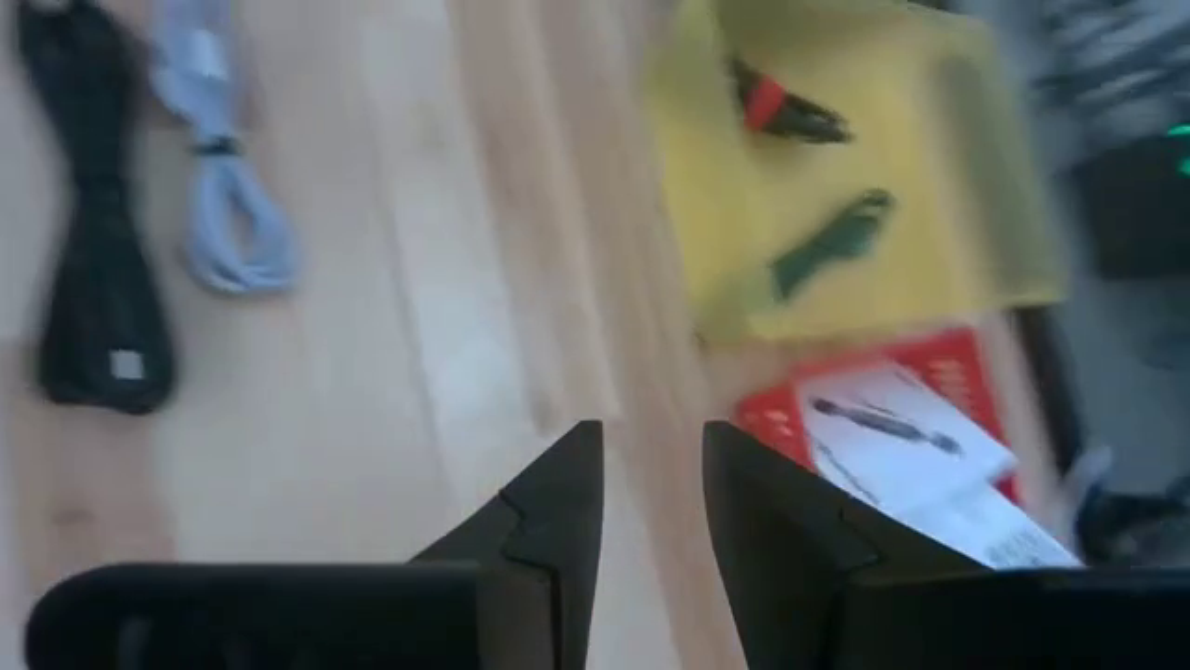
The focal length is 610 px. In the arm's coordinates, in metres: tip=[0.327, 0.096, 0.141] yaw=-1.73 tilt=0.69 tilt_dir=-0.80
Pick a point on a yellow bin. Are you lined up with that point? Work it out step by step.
Yellow bin: pixel (889, 62)
Where the gripper would land, going straight down: (450, 444)
Offset right in the picture ~ 0.292 m
Offset up in the picture ~ 0.264 m
Picture right, in the arm's axes = (cos(yaw), sin(yaw)) = (cos(-1.73), sin(-1.73)) = (-0.159, -0.987)
Picture up, in the arm's axes = (-sin(yaw), cos(yaw)) = (0.987, -0.159)
Move = offset right * picture right + offset up * picture up = 0.292 * (-0.159, -0.987) + 0.264 * (0.987, -0.159) = (0.214, -0.330) m
New position = tip + move = (0.327, 0.096) + (0.214, -0.330) = (0.541, -0.234) m
Length of the move = sqrt(0.214**2 + (-0.330)**2) = 0.393 m
Lined up (within 0.02 m)? 0.393 >= 0.02, so no
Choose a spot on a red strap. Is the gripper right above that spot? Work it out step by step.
Red strap: pixel (766, 101)
Where the gripper would land, going straight down: (450, 444)
Offset right in the picture ~ 0.164 m
Offset up in the picture ~ 0.190 m
Picture right, in the arm's axes = (cos(yaw), sin(yaw)) = (cos(-1.73), sin(-1.73)) = (-0.159, -0.987)
Picture up, in the arm's axes = (-sin(yaw), cos(yaw)) = (0.987, -0.159)
Move = offset right * picture right + offset up * picture up = 0.164 * (-0.159, -0.987) + 0.190 * (0.987, -0.159) = (0.161, -0.192) m
New position = tip + move = (0.327, 0.096) + (0.161, -0.192) = (0.488, -0.096) m
Length of the move = sqrt(0.161**2 + (-0.192)**2) = 0.251 m
Lined up (within 0.02 m)? 0.251 >= 0.02, so no
